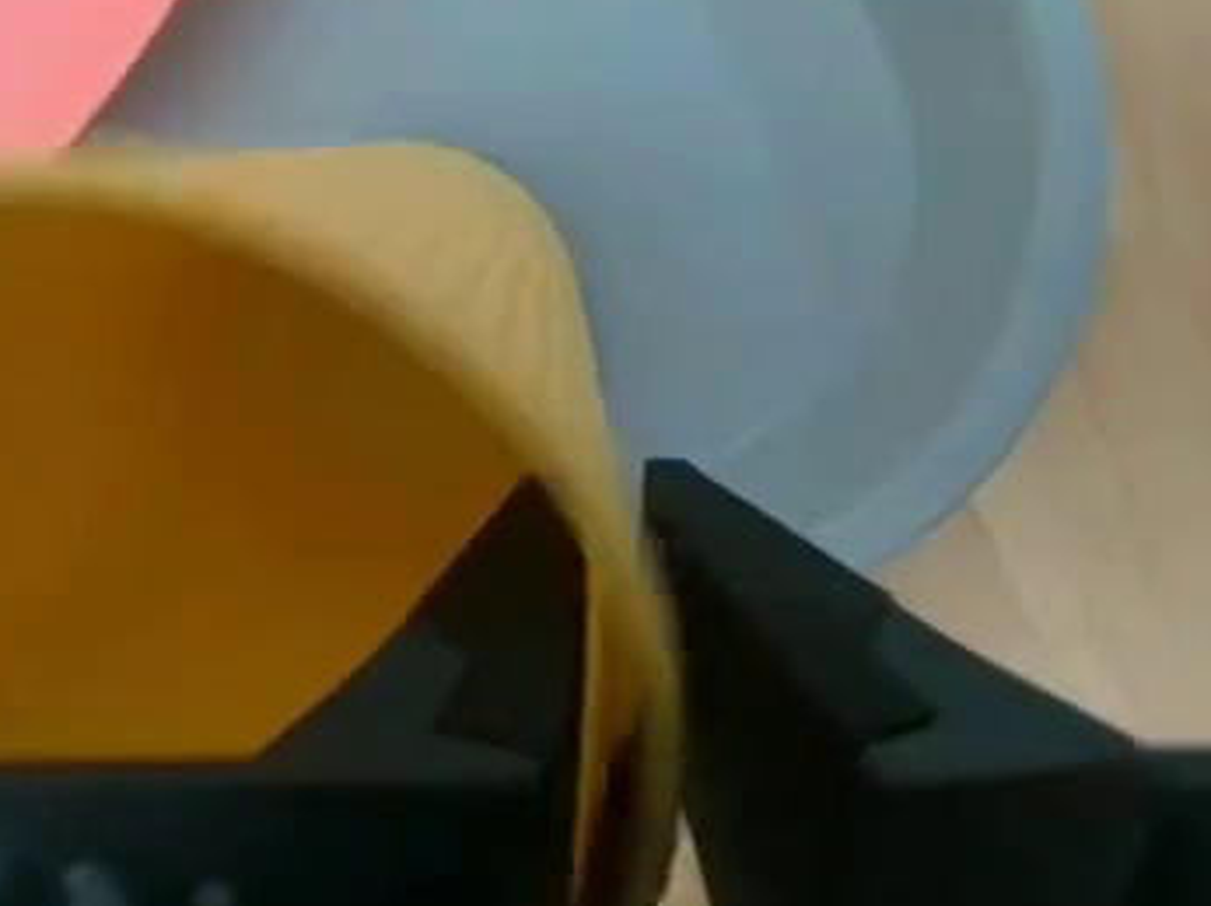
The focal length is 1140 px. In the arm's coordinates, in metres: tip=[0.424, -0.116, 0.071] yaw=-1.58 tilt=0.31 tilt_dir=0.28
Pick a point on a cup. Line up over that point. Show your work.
Cup: pixel (64, 435)
Going straight down, the gripper lands at: (626, 418)
Offset right in the image ~ -0.061 m
Offset up in the image ~ 0.006 m
Image right, in the arm's axes = (cos(yaw), sin(yaw)) = (cos(-1.58), sin(-1.58)) = (-0.009, -1.000)
Image up, in the arm's axes = (-sin(yaw), cos(yaw)) = (1.000, -0.009)
Move = offset right * image right + offset up * image up = -0.061 * (-0.009, -1.000) + 0.006 * (1.000, -0.009) = (0.007, 0.061) m
Target = tip + move = (0.424, -0.116) + (0.007, 0.061) = (0.431, -0.055) m
Distance to move = sqrt(0.007**2 + 0.061**2) = 0.061 m
Lined up before moving (within 0.02 m)? 0.061 >= 0.02, so no
